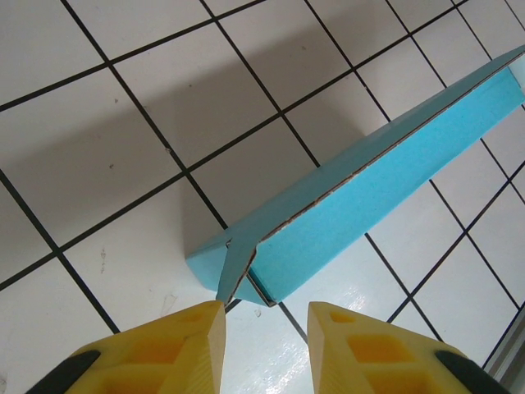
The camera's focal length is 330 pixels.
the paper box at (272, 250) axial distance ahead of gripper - 2.7 centimeters.
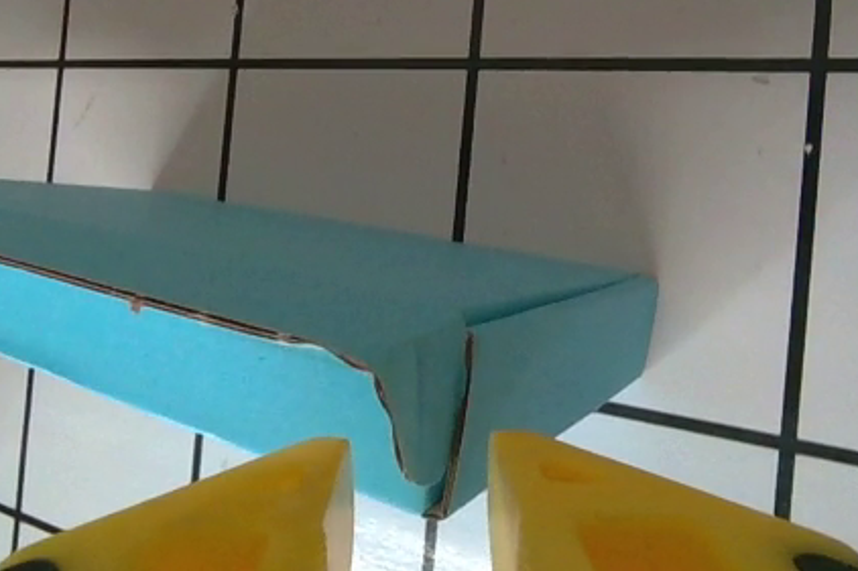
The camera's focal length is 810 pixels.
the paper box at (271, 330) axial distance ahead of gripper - 2.6 centimeters.
